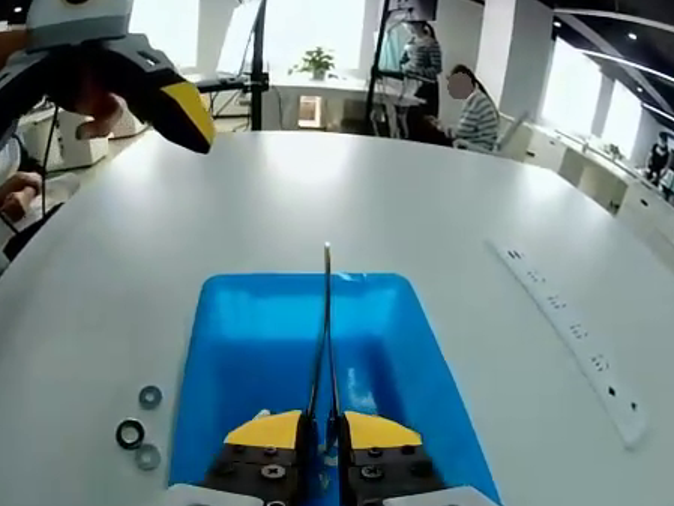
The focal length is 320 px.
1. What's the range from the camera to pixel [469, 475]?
10.0 centimetres
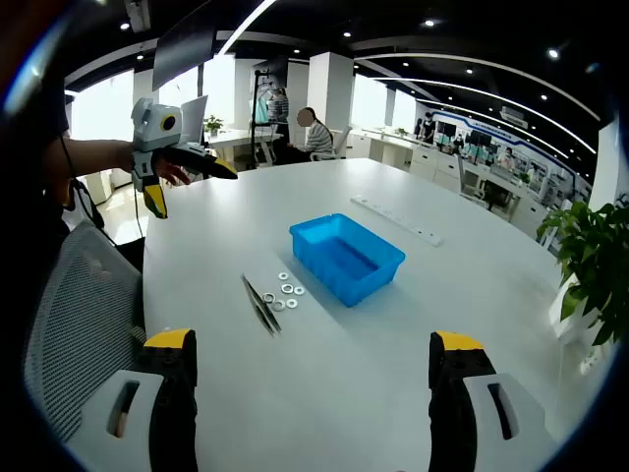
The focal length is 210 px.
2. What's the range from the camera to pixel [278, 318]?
26.1 centimetres
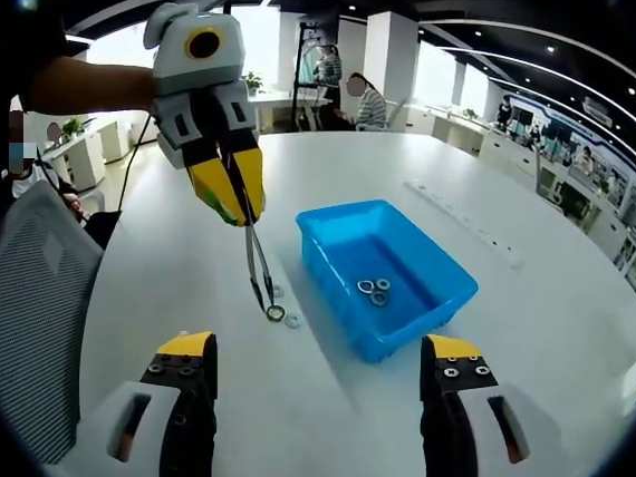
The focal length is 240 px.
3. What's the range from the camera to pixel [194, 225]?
31.0 centimetres
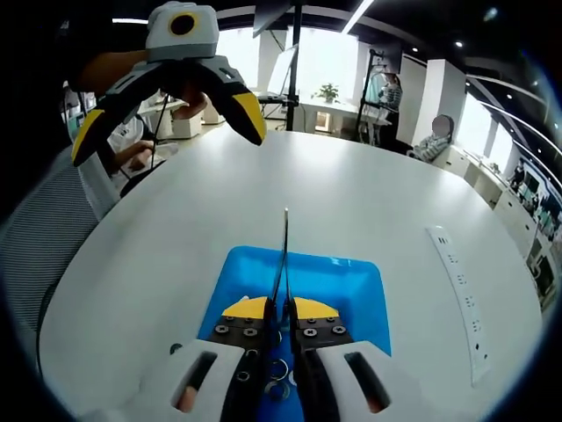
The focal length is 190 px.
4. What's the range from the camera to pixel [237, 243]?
21.4 centimetres
